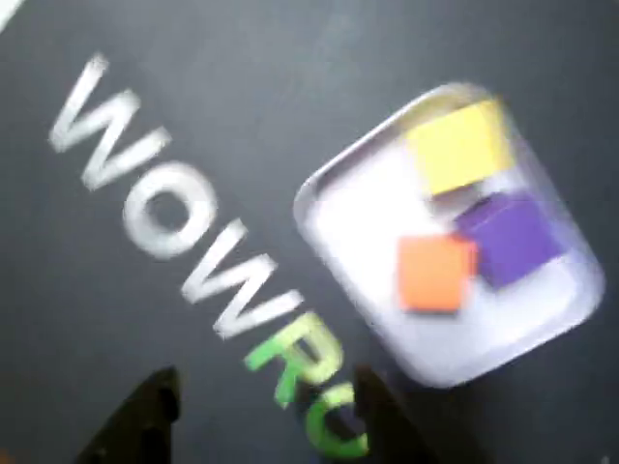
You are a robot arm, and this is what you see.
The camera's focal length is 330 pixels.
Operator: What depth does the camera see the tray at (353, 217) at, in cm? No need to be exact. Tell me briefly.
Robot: Seen from the camera, the tray at (353, 217) lies at a depth of 16 centimetres.
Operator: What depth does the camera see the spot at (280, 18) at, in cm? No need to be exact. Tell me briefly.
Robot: Seen from the camera, the spot at (280, 18) lies at a depth of 15 centimetres.
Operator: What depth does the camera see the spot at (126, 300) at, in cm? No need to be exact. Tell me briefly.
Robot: Seen from the camera, the spot at (126, 300) lies at a depth of 19 centimetres.
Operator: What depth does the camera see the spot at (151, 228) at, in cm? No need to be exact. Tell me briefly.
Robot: Seen from the camera, the spot at (151, 228) lies at a depth of 18 centimetres.
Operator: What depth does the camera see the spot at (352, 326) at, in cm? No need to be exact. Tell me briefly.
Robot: Seen from the camera, the spot at (352, 326) lies at a depth of 18 centimetres.
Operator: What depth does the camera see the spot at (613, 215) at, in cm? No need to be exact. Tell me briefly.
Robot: Seen from the camera, the spot at (613, 215) lies at a depth of 15 centimetres.
